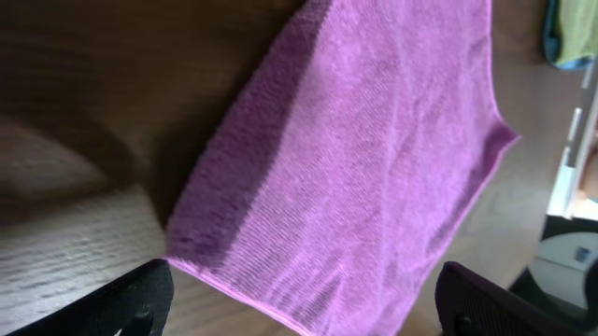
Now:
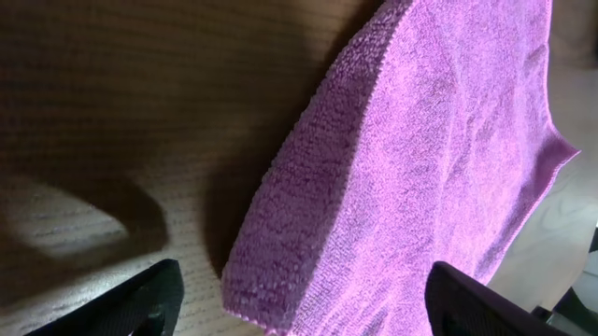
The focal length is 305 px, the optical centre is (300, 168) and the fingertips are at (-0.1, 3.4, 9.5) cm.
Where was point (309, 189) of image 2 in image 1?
[249, 152]
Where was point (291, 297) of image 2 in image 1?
[224, 240]
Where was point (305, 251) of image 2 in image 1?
[239, 202]
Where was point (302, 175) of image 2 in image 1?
[243, 140]
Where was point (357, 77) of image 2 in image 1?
[295, 52]
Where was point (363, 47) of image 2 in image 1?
[301, 23]
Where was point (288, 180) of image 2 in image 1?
[230, 144]
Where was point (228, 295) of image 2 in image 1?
[170, 242]
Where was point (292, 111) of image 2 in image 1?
[235, 83]
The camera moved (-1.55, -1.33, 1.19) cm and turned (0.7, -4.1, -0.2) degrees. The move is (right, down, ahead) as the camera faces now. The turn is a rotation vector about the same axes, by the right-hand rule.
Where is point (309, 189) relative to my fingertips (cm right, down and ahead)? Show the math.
Match in image 1: (249, 152)
Lens distortion: small
Without the rotation = (249, 152) rotated by (-0.7, 4.1, 0.2) degrees = (271, 156)
Parallax in x = 271 − 309 = -38 px
Pixels from centre = 271 − 300 = -29 px
Depth = (focal length × move right − pixels from centre × move ahead) ÷ parallax = (305 × (-1.55) − (-29) × 1.19) ÷ (-38) = (-472.75 − (-34.51)) ÷ (-38) = -438.24 ÷ (-38) = 11.5 cm
Right of the camera = (x − centre x) × depth ÷ focal length = (309 − 300) × 11.5 ÷ 305 = 0.3 cm
Down from the camera = (y − centre y) × depth ÷ focal length = (189 − 168) × 11.5 ÷ 305 = 0.8 cm
From the fingertips = (right, down, depth) − fingertips = (0.3, 0.8, 11.5) − (-0.1, 3.4, 9.5) = (0.4, -2.6, 2.0) cm
Is that point where the fingertips would close? no
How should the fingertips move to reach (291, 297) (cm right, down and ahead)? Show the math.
Match in image 1: (224, 240)
Lens distortion: small
Without the rotation = (224, 240) rotated by (-0.7, 4.1, 0.2) degrees = (246, 243)
Parallax in y = 243 − 297 = -54 px
Pixels from centre = 243 − 168 = 75 px
Depth = (focal length × move down − pixels from centre × move ahead) ÷ parallax = (305 × (-1.33) − 75 × 1.19) ÷ (-54) = (-405.65 − 89.25) ÷ (-54) = -494.9 ÷ (-54) = 9.2 cm
Right of the camera = (x − centre x) × depth ÷ focal length = (291 − 300) × 9.2 ÷ 305 = -0.3 cm
Down from the camera = (y − centre y) × depth ÷ focal length = (297 − 168) × 9.2 ÷ 305 = 3.9 cm
From the fingertips = (right, down, depth) − fingertips = (-0.3, 3.9, 9.2) − (-0.1, 3.4, 9.5) = (-0.2, 0.5, -0.3) cm
Is that point where the fingertips would close? yes
